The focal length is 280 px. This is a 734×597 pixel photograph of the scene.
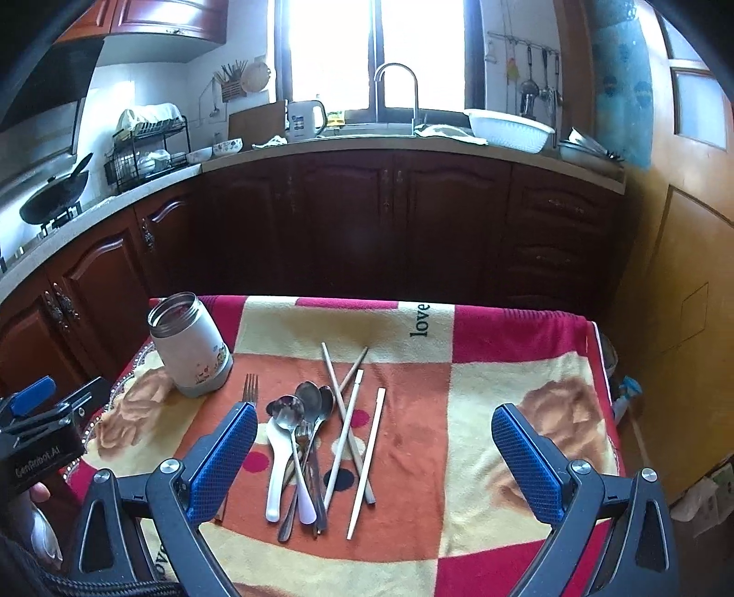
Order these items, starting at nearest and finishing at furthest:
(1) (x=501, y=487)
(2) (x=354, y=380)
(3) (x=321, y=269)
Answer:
(1) (x=501, y=487)
(2) (x=354, y=380)
(3) (x=321, y=269)

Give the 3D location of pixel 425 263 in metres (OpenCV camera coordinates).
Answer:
(0.222, -0.239, 1.085)

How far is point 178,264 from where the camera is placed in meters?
1.000

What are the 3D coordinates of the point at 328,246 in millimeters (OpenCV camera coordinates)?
(-160, -306, 1074)

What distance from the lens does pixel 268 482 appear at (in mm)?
284

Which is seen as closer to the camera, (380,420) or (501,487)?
(501,487)

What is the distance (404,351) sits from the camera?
1.421ft

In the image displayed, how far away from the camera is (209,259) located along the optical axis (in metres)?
1.130

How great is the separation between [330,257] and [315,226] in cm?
14.0

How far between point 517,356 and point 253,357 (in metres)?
0.430

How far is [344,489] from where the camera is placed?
0.926 feet

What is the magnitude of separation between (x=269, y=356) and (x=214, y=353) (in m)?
0.101

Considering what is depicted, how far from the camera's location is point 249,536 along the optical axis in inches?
8.92

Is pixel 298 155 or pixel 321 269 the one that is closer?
pixel 298 155

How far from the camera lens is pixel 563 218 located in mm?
868

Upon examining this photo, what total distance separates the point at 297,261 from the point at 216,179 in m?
0.498

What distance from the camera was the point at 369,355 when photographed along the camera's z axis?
43.9 cm

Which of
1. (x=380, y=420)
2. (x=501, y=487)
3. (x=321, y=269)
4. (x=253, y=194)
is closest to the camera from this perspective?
(x=501, y=487)

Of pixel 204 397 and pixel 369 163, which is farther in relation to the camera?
pixel 369 163

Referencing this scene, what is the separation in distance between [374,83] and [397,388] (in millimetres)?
1549

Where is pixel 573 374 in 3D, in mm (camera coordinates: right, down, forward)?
(329, 81, 368)

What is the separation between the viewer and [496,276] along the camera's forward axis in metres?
1.076

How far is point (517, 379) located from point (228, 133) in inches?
69.73
